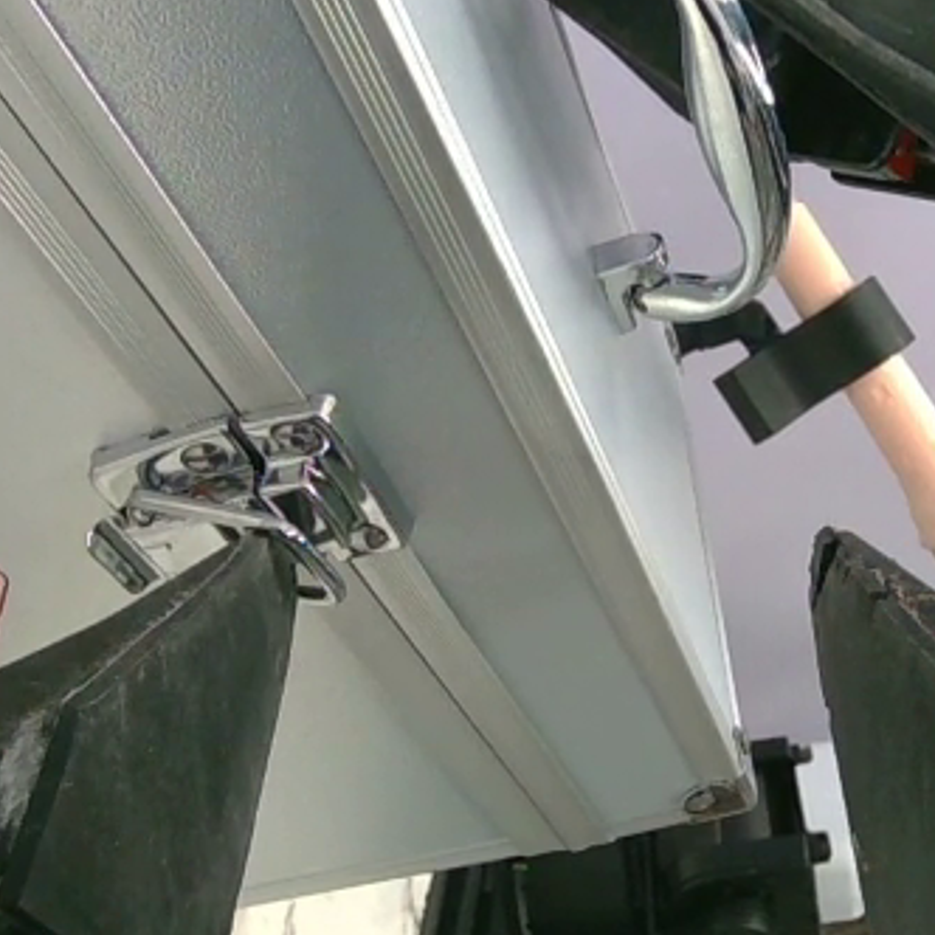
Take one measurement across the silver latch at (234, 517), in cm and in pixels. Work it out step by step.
Physical size ≈ 4.0 cm
Endpoints: (88, 547), (373, 490)
Size in pixels = sqrt((373 - 88)^2 + (547 - 490)^2) = 291 px
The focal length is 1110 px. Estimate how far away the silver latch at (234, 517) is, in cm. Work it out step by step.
Distance = focal length * physical size / size in pixels = 1110 * 4.0 / 291 = 15.3 cm
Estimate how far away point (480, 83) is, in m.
0.151
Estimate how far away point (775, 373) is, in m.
0.557
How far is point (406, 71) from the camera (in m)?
0.115
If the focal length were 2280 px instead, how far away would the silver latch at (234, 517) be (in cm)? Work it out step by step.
Distance = focal length * physical size / size in pixels = 2280 * 4.0 / 291 = 31.3 cm
